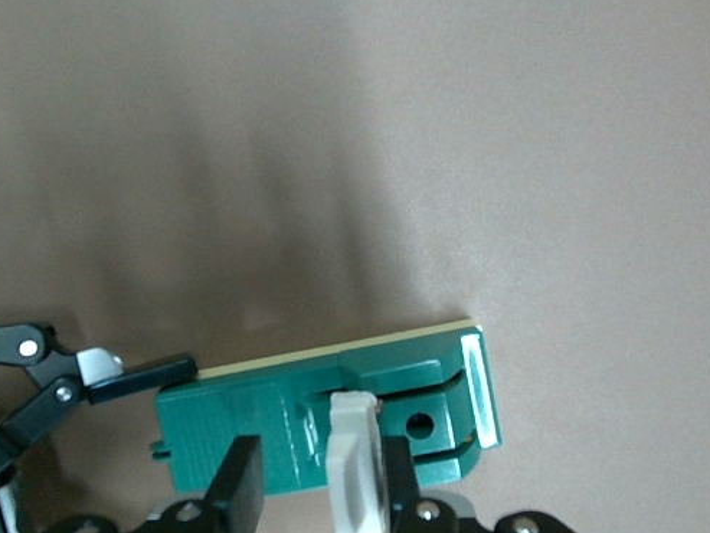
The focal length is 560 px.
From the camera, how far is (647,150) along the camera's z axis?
21.8 cm

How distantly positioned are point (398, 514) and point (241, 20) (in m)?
0.186

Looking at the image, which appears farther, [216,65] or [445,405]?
[216,65]

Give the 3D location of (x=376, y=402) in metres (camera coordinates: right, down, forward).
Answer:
(0.007, 0.043, 0.177)

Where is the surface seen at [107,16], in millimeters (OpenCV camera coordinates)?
(-97, -98, 216)

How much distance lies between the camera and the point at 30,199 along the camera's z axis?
0.723 feet

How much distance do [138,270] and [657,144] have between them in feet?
0.691

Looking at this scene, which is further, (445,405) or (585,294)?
(585,294)

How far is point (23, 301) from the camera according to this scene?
0.731 feet

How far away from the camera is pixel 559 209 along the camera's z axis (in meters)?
0.220

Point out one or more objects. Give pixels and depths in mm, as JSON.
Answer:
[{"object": "switch", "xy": [355, 466], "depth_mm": 151}]

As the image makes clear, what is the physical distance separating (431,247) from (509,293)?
1.42 inches

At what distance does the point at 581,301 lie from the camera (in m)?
0.222

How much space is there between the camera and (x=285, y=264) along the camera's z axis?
22.1cm

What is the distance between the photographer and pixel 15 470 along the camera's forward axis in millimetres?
189

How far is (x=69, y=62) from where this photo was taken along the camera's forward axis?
0.217 meters

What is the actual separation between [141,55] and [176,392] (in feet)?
0.428

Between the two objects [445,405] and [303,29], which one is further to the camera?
[303,29]
